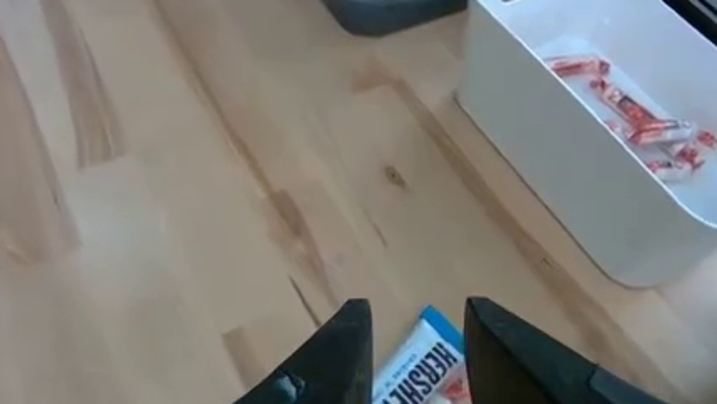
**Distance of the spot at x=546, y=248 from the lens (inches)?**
Approximately 12.1 inches.

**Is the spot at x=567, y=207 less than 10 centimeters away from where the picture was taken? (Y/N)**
N.

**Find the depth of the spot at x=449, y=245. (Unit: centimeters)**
Estimated at 30.4 centimeters.

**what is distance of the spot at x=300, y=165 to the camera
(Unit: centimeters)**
Approximately 32.7 centimeters.

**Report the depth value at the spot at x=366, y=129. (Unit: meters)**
Around 0.345 meters.

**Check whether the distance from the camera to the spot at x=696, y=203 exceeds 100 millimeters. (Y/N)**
Y.

